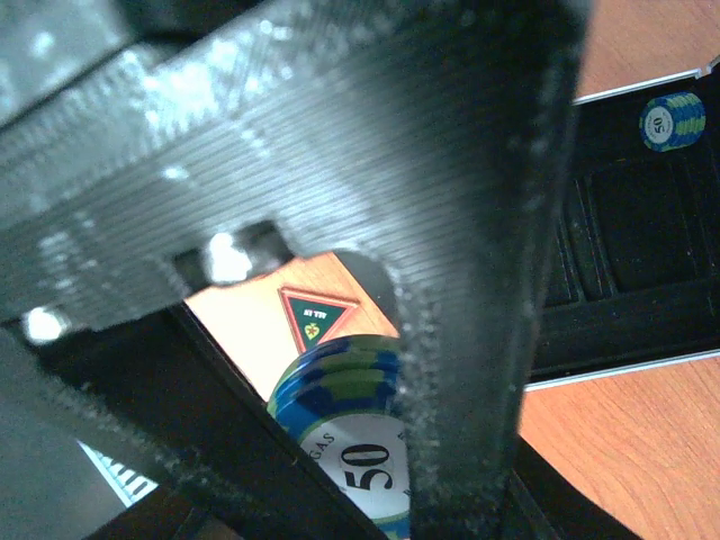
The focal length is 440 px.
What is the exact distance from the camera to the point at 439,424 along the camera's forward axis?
0.044 meters

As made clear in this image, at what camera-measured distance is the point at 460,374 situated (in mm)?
41

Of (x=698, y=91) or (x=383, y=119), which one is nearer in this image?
(x=383, y=119)

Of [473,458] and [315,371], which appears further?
[315,371]

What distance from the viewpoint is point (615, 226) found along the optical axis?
13.45 inches

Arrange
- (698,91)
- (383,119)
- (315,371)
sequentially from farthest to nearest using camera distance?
(698,91) → (315,371) → (383,119)

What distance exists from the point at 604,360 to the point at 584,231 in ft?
0.329

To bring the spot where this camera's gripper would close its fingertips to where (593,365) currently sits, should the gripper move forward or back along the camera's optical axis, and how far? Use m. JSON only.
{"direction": "forward", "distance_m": 0.231}

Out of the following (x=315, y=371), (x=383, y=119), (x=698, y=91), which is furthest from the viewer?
(x=698, y=91)

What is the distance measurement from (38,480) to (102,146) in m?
0.499

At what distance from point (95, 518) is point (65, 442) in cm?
7.2

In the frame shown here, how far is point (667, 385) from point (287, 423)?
1.238 feet

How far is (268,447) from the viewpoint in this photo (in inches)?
2.38

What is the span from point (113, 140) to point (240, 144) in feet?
0.034

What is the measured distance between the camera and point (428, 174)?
32 millimetres

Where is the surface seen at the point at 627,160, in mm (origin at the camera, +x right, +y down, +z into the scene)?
(208, -85, 341)

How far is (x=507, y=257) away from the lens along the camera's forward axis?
1.36 inches

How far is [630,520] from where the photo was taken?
0.345 m

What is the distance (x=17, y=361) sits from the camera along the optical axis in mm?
47

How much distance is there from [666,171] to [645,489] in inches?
9.84

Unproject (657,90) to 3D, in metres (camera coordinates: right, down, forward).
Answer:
(0.222, -0.133, 0.325)

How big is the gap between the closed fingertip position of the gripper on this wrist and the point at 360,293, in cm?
27.8

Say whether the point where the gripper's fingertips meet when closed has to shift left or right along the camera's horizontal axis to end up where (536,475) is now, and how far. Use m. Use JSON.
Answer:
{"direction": "right", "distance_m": 0.025}

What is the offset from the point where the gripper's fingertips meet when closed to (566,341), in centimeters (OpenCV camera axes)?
(15.9, 2.2, 24.7)

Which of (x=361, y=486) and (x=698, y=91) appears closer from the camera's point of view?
(x=361, y=486)

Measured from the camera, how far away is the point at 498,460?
48 mm

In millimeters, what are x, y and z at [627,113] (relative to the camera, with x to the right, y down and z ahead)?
(208, -122, 340)
